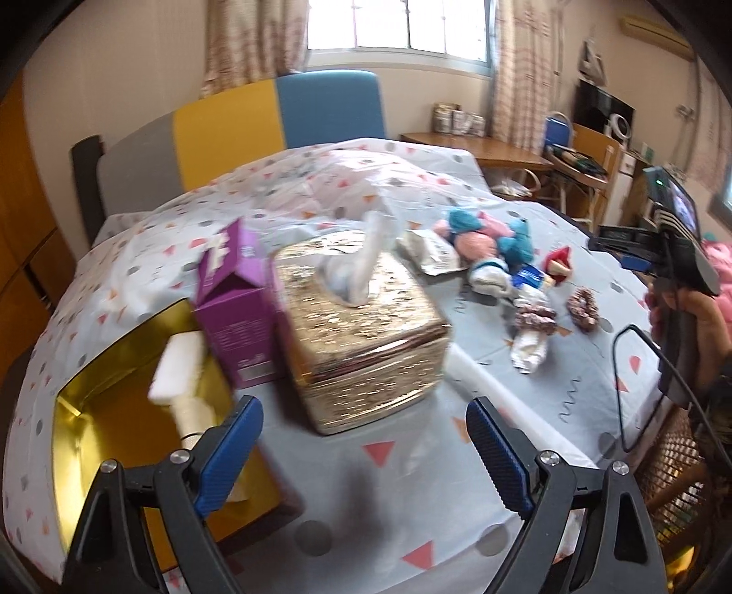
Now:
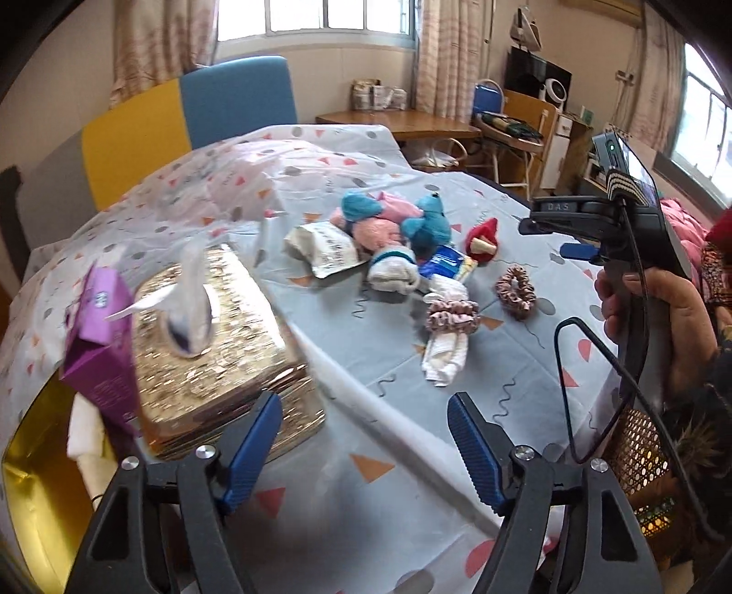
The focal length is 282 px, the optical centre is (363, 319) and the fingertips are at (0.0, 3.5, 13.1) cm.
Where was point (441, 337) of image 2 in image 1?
[527, 334]
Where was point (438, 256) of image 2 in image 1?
[524, 271]
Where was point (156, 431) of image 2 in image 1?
[313, 363]
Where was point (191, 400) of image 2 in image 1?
[357, 338]
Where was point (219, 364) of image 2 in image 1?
[382, 314]
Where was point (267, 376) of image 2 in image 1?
[427, 327]
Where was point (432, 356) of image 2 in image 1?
[519, 348]
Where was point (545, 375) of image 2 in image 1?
[603, 378]
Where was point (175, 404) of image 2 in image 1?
[340, 340]
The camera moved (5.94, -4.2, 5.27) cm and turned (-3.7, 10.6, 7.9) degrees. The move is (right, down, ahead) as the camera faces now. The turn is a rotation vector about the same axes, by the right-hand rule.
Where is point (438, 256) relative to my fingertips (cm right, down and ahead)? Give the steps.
Match in image 1: (524, 271)
Lens distortion: too large to triangulate
Estimated depth ≈ 33.3 cm
Right of the camera ≈ 9.2 cm
Down from the camera ≈ -7.8 cm
Offset = (right, down, depth) − fingertips = (9.2, -7.8, 33.3) − (0.0, 3.5, 13.1) = (9.2, -11.3, 20.2) cm
If I closed now, would that point be between the fingertips? no
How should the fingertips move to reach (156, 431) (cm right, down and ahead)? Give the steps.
Match in image 1: (313, 363)
Lens distortion: too large to triangulate
Estimated depth ≈ 12.1 cm
Right of the camera ≈ -12.0 cm
Down from the camera ≈ 6.6 cm
Offset = (right, down, depth) − fingertips = (-12.0, 6.6, 12.1) − (0.0, 3.5, 13.1) = (-12.0, 3.1, -1.0) cm
If I closed now, would that point be between the fingertips? no
